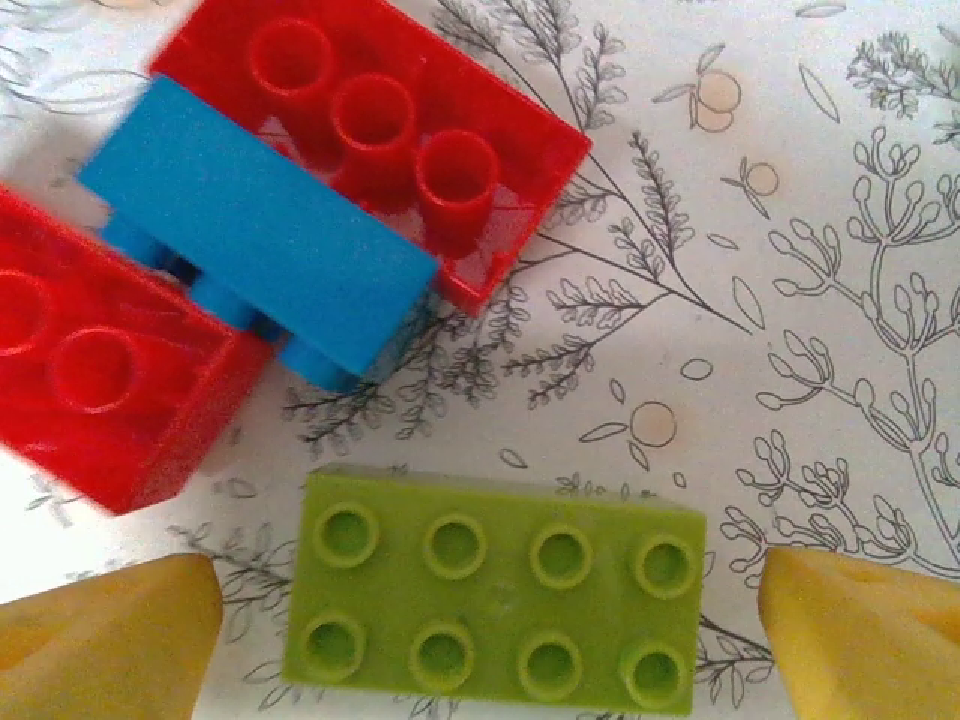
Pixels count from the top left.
To open up the sideways distance to the red lego at 125,381, should the arm shift left or right as seen by the wrist camera?
Answer: right
A puck slides from the blue brick at 281,248 horizontally toward the left border of the image. Will it go over the image's central vertical line?
Answer: no
The red lego at 125,381 never gets reached by a sideways scan starting at the image centre if the scan goes which way, left or right?
Answer: right
After a quarter turn clockwise of the image, which of the red lego at 125,381 or the blue brick at 281,248 lies closer to the right edge?
Answer: the blue brick
Would a gripper nudging the blue brick at 281,248 straight to the image's vertical midline push it right or left?
Answer: right
